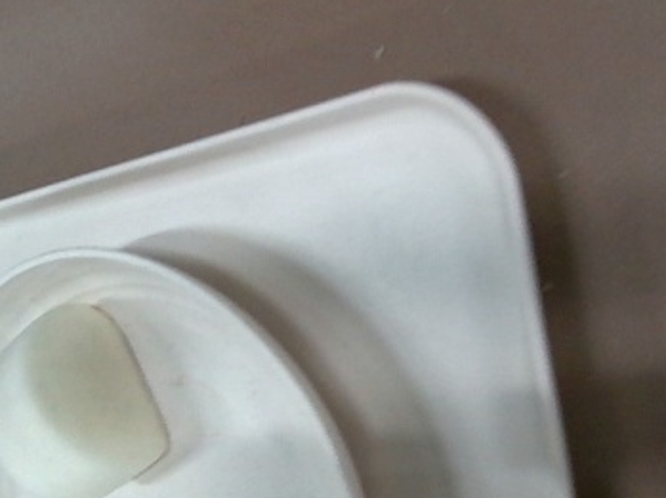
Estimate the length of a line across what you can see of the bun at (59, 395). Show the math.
True span: about 6.5 cm
Opposite edges: (26, 328), (109, 494)
Apparent span = sqrt((109 - 26)^2 + (494 - 328)^2) = 186 px
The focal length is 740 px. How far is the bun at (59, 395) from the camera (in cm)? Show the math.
Distance = focal length * true span / apparent span = 740 * 6.5 / 186 = 25.9 cm
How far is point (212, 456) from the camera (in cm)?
26.2
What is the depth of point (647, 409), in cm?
19.8
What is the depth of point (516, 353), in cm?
20.9
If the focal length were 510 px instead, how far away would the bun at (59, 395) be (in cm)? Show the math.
Distance = focal length * true span / apparent span = 510 * 6.5 / 186 = 17.8 cm
